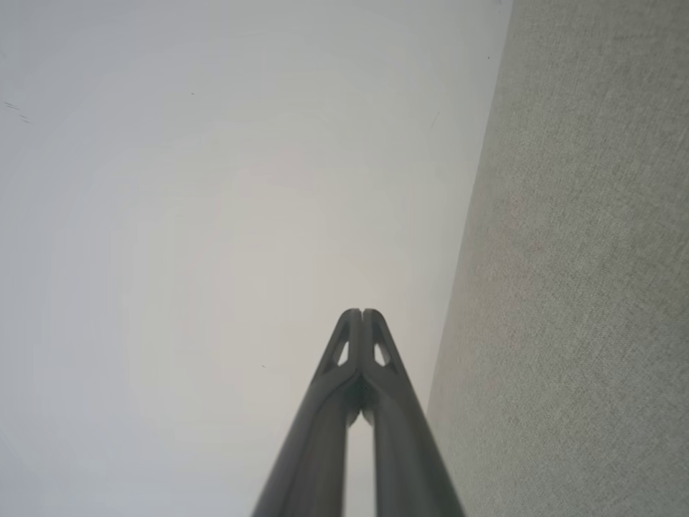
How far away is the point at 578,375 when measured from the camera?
18.7 centimetres

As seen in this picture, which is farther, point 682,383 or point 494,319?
point 494,319

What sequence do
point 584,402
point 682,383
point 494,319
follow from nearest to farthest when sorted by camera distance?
point 682,383, point 584,402, point 494,319

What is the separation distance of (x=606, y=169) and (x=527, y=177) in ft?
0.272

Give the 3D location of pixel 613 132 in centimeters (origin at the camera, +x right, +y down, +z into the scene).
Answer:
(12.8, -6.0, 16.1)

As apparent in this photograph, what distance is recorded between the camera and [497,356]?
0.291 metres

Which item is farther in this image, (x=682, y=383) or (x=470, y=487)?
(x=470, y=487)

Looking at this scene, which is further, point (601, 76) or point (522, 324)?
point (522, 324)

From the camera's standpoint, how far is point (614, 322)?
0.524ft

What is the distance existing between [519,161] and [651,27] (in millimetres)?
126

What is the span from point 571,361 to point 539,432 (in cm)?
6.6

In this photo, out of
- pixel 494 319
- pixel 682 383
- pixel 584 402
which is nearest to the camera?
pixel 682 383

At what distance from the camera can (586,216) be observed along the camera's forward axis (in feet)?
0.590

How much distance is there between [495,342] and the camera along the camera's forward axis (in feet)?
0.966

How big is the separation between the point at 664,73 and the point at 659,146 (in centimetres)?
2.9

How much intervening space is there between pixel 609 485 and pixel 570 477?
0.032 m

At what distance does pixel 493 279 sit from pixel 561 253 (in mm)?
104

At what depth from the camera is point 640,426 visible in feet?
0.479

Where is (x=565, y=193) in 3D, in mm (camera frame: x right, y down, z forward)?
(128, -38, 199)

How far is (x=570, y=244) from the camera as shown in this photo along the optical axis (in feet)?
0.632

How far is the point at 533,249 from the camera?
23.5 centimetres

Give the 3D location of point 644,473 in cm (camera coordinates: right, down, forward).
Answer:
(13.1, 9.4, 14.4)

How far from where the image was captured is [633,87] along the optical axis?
0.149 meters
